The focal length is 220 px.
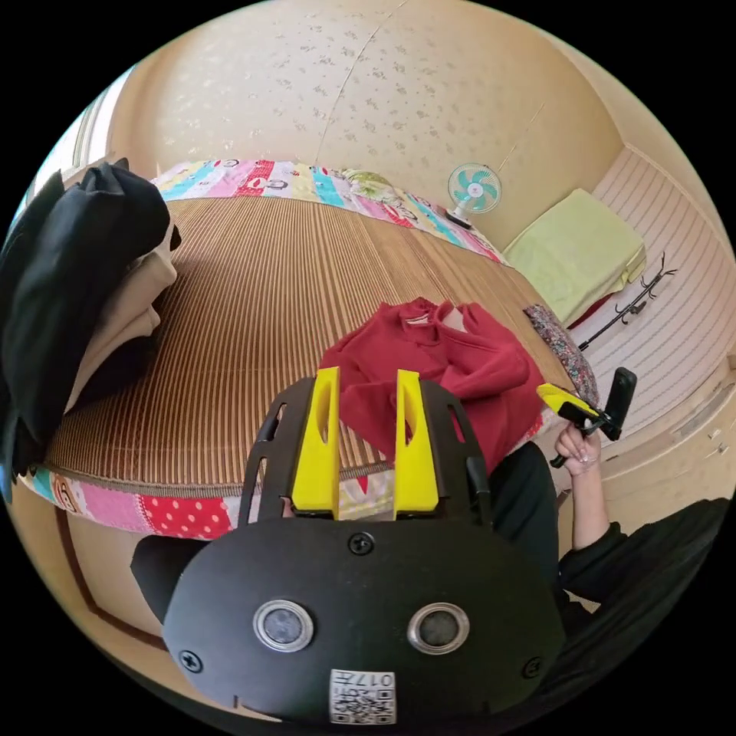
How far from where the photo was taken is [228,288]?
0.988 ft

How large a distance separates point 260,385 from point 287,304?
0.153 meters

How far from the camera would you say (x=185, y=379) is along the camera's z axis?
0.212 metres

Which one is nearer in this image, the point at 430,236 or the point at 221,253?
the point at 221,253

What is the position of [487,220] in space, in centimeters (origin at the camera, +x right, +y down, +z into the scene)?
(101.9, -136.8, 143.9)

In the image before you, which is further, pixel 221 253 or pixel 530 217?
pixel 530 217

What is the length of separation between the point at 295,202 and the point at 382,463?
795 mm

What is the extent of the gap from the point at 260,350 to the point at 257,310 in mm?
79

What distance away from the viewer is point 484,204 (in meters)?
1.034

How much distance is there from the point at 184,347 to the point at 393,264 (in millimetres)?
505

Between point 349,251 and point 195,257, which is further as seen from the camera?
point 349,251

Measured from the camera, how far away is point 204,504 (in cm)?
15.9

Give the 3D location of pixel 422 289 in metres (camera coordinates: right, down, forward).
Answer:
(0.127, -0.217, 0.507)

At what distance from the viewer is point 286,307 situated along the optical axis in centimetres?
32.6

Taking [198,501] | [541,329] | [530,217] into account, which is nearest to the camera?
[198,501]

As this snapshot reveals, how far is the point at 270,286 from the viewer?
0.336 meters

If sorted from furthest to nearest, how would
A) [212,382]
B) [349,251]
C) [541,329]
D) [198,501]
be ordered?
[541,329] > [349,251] > [212,382] > [198,501]

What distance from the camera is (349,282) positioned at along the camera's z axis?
0.417 m

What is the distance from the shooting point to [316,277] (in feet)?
1.282

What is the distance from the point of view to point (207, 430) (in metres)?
0.197

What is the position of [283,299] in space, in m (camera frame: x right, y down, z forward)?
(-0.148, -0.129, 0.332)

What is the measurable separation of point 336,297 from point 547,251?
2205 mm

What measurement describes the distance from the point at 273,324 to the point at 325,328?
8.1 centimetres
